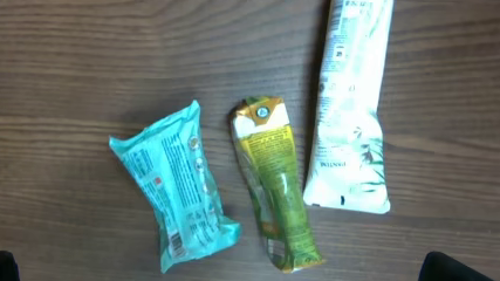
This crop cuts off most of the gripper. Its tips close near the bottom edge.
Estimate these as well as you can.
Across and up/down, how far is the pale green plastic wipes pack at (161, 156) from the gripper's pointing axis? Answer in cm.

left 4.1 cm, down 7.9 cm

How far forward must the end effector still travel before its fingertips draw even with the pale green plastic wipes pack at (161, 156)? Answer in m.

0.207 m

